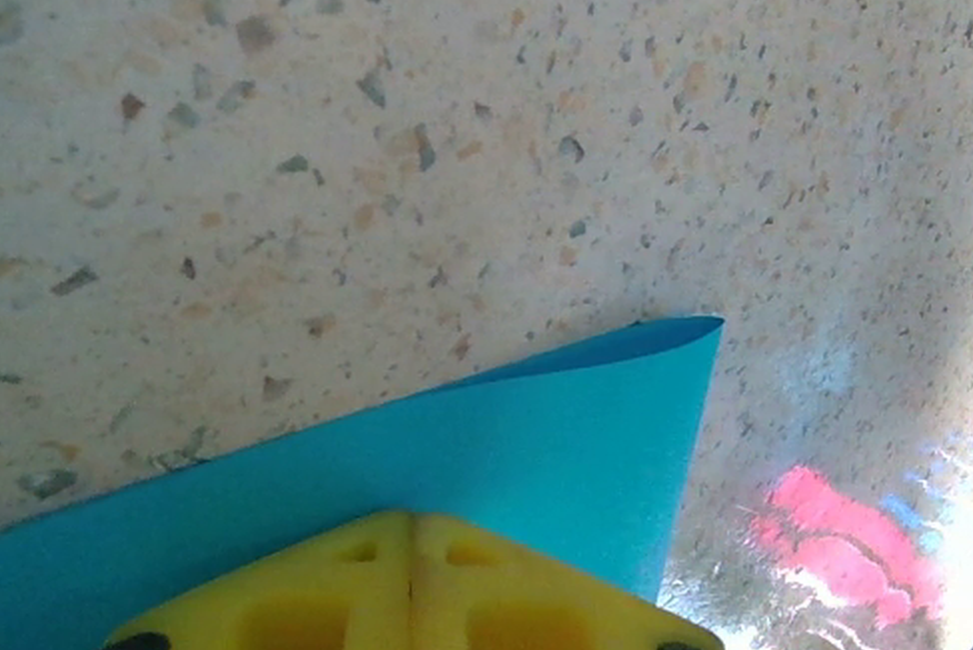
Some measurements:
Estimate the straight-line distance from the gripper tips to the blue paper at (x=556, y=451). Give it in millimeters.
I'd put it at 25 mm.
